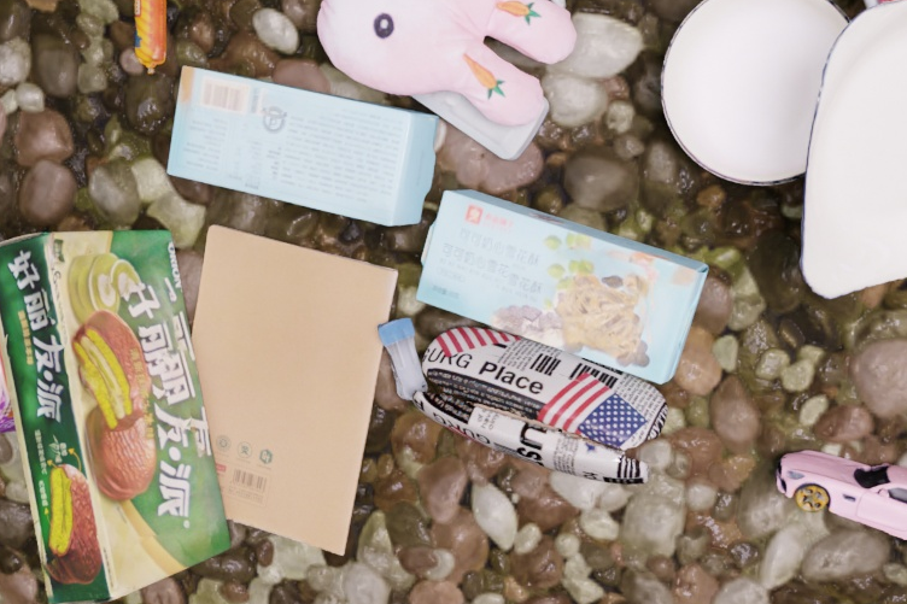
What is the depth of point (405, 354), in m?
0.737
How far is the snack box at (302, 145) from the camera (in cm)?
73.9
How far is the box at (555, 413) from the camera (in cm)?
71.2
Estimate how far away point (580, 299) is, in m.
0.676
